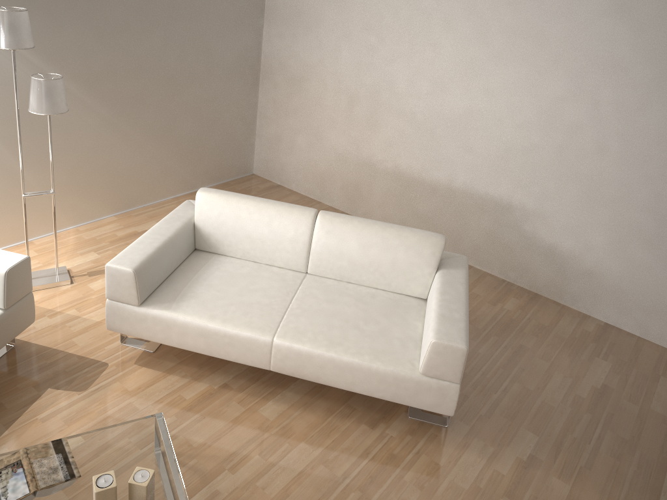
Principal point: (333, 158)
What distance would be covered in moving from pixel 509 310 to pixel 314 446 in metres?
1.81

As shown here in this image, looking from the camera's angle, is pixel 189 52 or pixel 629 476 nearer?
pixel 629 476

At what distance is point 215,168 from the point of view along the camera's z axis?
17.3ft

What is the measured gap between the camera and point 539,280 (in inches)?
161

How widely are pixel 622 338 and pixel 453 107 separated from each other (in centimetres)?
191

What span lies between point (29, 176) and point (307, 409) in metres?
2.47

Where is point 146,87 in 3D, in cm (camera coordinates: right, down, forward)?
(-144, -55, 441)

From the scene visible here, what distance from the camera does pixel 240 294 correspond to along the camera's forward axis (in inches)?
117

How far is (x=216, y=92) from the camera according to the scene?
500 centimetres

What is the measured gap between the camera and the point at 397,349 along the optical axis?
2708 millimetres

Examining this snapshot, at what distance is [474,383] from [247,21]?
3.46m

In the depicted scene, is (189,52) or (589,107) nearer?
(589,107)

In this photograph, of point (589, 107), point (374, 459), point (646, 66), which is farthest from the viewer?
point (589, 107)

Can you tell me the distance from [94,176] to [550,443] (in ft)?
11.3

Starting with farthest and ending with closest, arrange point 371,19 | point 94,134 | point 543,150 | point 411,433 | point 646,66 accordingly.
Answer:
point 371,19 → point 94,134 → point 543,150 → point 646,66 → point 411,433

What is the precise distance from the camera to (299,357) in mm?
2690

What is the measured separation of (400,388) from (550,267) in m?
1.88

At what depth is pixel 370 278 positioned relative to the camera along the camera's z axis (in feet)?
10.4

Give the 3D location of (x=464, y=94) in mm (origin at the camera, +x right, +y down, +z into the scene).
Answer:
(956, -472, 4154)

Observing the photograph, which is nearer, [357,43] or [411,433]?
[411,433]

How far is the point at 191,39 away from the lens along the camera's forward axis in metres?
4.61

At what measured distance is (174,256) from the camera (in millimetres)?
3122

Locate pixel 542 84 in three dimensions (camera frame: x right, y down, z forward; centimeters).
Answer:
(140, -49, 380)
